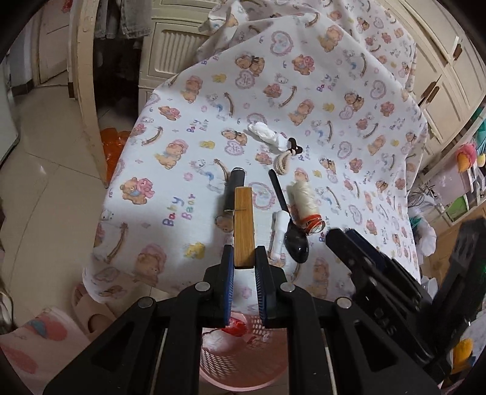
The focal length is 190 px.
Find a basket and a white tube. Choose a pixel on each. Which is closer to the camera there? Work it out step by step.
Basket: at (243, 355), depth ≈ 38.7 cm
White tube: at (282, 217), depth ≈ 19.0 cm
Comparison: 19.0 < 38.7
Answer: white tube
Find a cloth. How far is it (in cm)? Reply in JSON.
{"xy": [297, 67], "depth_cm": 19.3}
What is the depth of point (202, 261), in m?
0.145
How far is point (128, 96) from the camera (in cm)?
80.5
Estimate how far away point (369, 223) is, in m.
0.259
